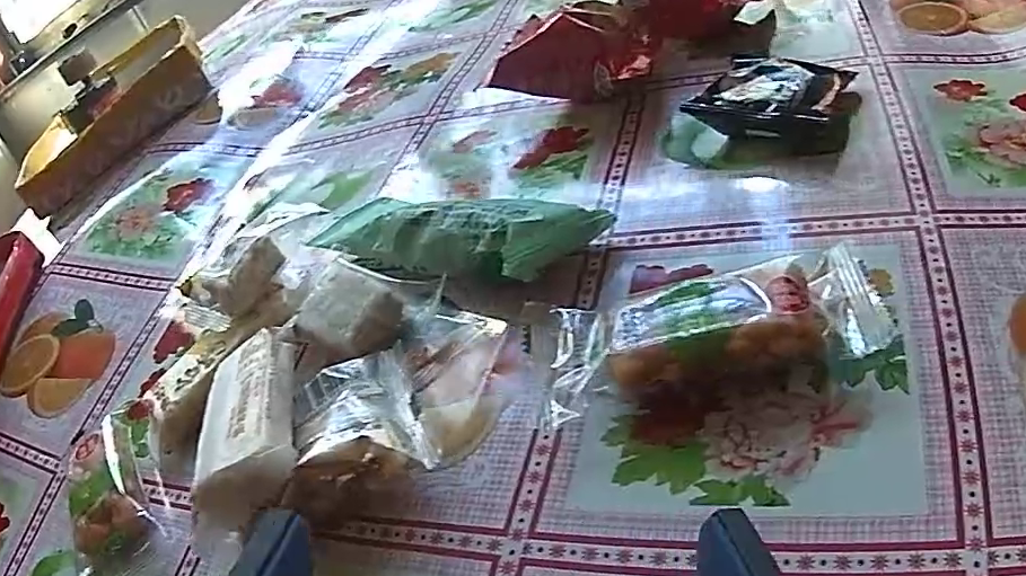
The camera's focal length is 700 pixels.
<question>After rotating the image 360 degrees, is the green pack at pixel (475, 239) on the right or left of the cream bar?
(1) left
(2) right</question>
<answer>(2)</answer>
<question>If only the right half of the picture were kept, would the black pack at pixel (774, 99) be cropped out?
(1) no
(2) yes</question>
<answer>(1)</answer>
<question>If the green pack at pixel (475, 239) and the cream bar were both pushed leftward across the camera's view, which of the cream bar or the green pack at pixel (475, 239) would be in the lead?
(1) the green pack
(2) the cream bar</question>
<answer>(2)</answer>
